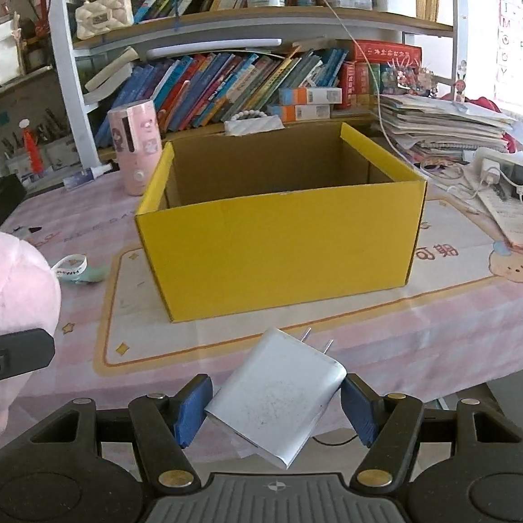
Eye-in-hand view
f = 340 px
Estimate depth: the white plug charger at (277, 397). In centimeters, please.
12.2 cm.
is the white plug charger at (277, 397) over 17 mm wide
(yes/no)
Yes.
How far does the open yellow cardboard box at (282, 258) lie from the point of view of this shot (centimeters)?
Somewhere near 28.0 cm.
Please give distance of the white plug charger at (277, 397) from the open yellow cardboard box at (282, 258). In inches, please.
About 6.8 in apart.
